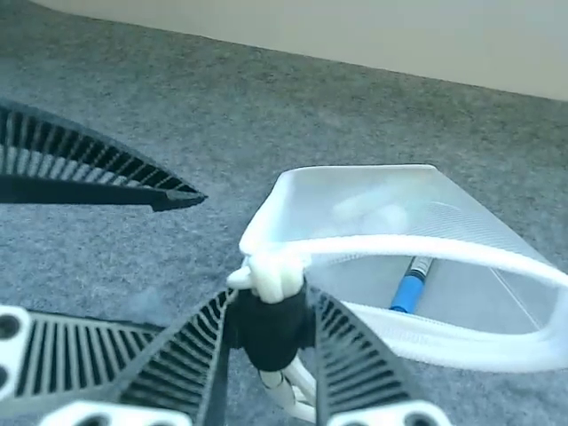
| range to the spot at (550, 212) (centimeters) | 32.5 |
| the spot at (118, 43) camera range (centimeters) | 53.4 |
| the spot at (446, 79) depth beyond the spot at (332, 398) (centimeters) | 38.3 |
| spatial distance the spot at (332, 398) to the spot at (353, 413) (centimeters) | 0.6 |
| the spot at (550, 212)–the spot at (485, 88) distance (centimeters) | 18.9 |
| the spot at (90, 157) camera depth (centimeters) | 12.2 |
| the spot at (446, 79) distance from the spot at (90, 157) (centimeters) | 43.7 |
| depth reading for the spot at (353, 413) (centimeters) | 7.4 |
